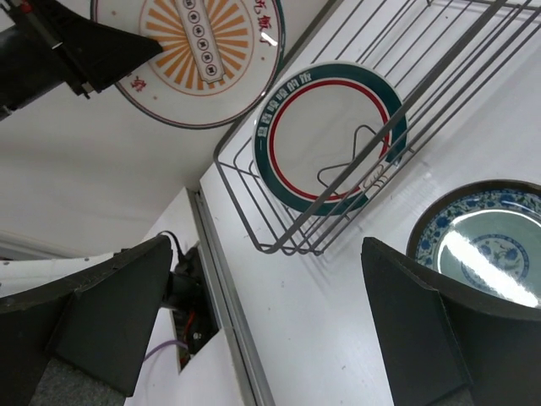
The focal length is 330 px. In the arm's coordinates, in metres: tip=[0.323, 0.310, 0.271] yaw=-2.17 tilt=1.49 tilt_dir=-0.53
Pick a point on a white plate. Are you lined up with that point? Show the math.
White plate: pixel (218, 63)
Spot straight below the gripper: (454, 336)
Offset right in the image ≈ -0.105 m
Offset up in the image ≈ 0.270 m
Image right, in the arm's axes = (cos(yaw), sin(yaw)) = (cos(-2.17), sin(-2.17)) = (-0.564, -0.826)
Image up, in the arm's axes = (-sin(yaw), cos(yaw)) = (0.826, -0.564)
Move = offset right · image right + offset up · image up = -0.105 · (-0.564, -0.826) + 0.270 · (0.826, -0.564) = (0.282, -0.066) m
Target = tip + move = (0.323, 0.310) + (0.282, -0.066) = (0.605, 0.244) m
Distance to move = √(0.282² + (-0.066)²) = 0.290 m
Lined up (within 0.02 m)? 0.290 ≥ 0.02, so no
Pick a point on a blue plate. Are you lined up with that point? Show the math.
Blue plate: pixel (478, 236)
Spot straight below the gripper: (454, 336)
Offset right in the image ≈ 0.048 m
Offset up in the image ≈ 0.085 m
Image right, in the arm's axes = (cos(yaw), sin(yaw)) = (cos(-2.17), sin(-2.17)) = (-0.564, -0.826)
Image up, in the arm's axes = (-sin(yaw), cos(yaw)) = (0.826, -0.564)
Move = offset right · image right + offset up · image up = 0.048 · (-0.564, -0.826) + 0.085 · (0.826, -0.564) = (0.043, -0.088) m
Target = tip + move = (0.323, 0.310) + (0.043, -0.088) = (0.366, 0.222) m
Distance to move = √(0.043² + (-0.088)²) = 0.098 m
Lined up (within 0.02 m)? 0.098 ≥ 0.02, so no
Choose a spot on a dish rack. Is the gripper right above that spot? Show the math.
Dish rack: pixel (419, 54)
Spot straight below the gripper: (454, 336)
Offset right in the image ≈ 0.061 m (measured parallel to the ground, though from here the point appears left of the landing spot)
Offset up in the image ≈ 0.363 m
Image right, in the arm's axes = (cos(yaw), sin(yaw)) = (cos(-2.17), sin(-2.17)) = (-0.564, -0.826)
Image up, in the arm's axes = (-sin(yaw), cos(yaw)) = (0.826, -0.564)
Move = offset right · image right + offset up · image up = 0.061 · (-0.564, -0.826) + 0.363 · (0.826, -0.564) = (0.265, -0.255) m
Target = tip + move = (0.323, 0.310) + (0.265, -0.255) = (0.588, 0.055) m
Distance to move = √(0.265² + (-0.255)²) = 0.368 m
Lined up (within 0.02 m)? 0.368 ≥ 0.02, so no
